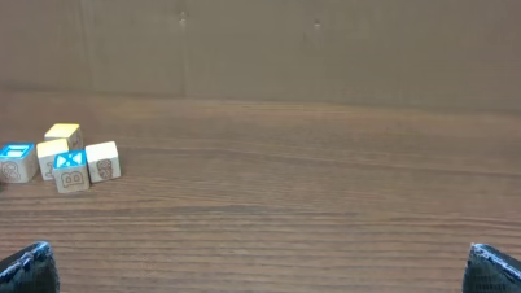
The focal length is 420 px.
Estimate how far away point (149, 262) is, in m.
0.343
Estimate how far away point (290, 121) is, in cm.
57.5
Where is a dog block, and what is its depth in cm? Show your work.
Location: (101, 152)
Edges: (99, 144), (106, 179)
Apparent size = sqrt((106 - 99)^2 + (179 - 144)^2) = 36 px
Real size ≈ 3.7 cm
Distance from the camera = focal length * real size / apparent size = 420 * 3.7 / 36 = 43.2 cm
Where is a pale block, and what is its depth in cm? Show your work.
Location: (16, 160)
Edges: (16, 143), (16, 182)
Apparent size = 182 - 143 = 39 px
Real size ≈ 4.1 cm
Distance from the camera = focal length * real size / apparent size = 420 * 4.1 / 39 = 44.2 cm
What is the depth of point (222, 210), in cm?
40.4
